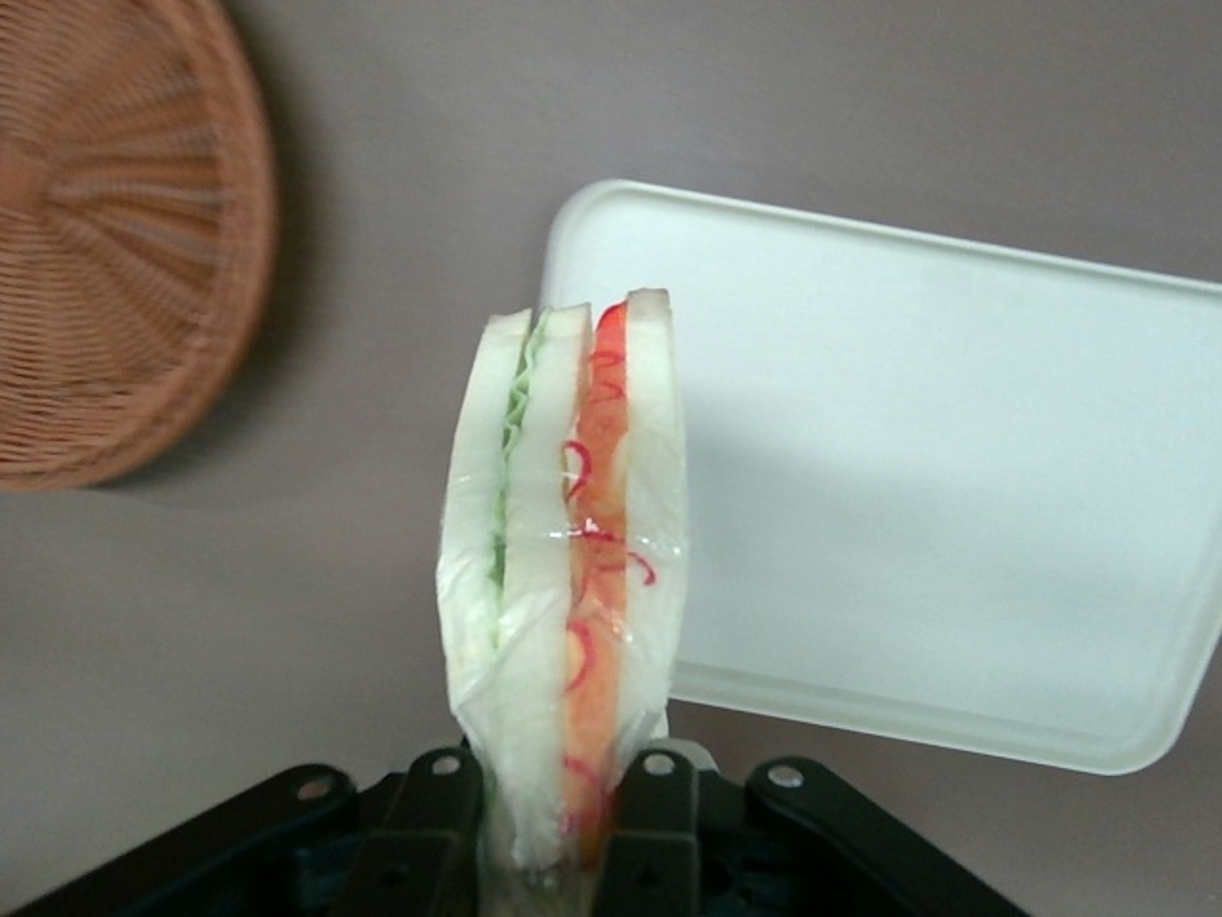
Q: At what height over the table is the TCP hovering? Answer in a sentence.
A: The fingertips are 23.8 cm off the table.
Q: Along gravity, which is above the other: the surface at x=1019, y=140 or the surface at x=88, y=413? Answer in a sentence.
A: Of the surface at x=1019, y=140 and the surface at x=88, y=413, the surface at x=88, y=413 is higher.
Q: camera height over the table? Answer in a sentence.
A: The lens's height over the table is 38.3 cm.
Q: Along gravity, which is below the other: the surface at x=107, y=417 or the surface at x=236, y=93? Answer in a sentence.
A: The one that's lower is the surface at x=107, y=417.
